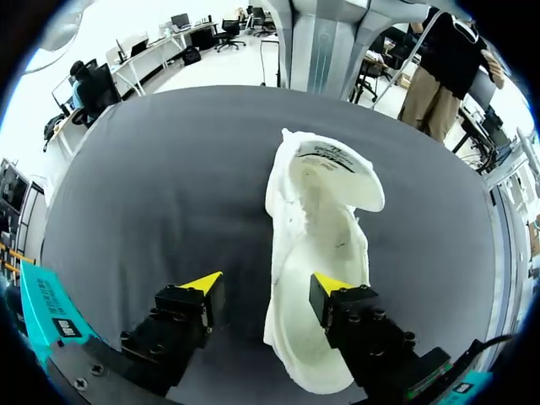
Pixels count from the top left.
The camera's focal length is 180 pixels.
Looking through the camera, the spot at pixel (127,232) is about 22.5 centimeters away.
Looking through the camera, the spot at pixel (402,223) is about 22.5 centimeters away.
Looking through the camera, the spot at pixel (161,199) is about 24.8 centimeters away.
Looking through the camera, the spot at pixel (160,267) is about 20.5 centimeters away.
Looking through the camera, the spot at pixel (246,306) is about 18.7 centimeters away.
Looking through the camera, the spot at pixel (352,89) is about 61.8 centimeters away.
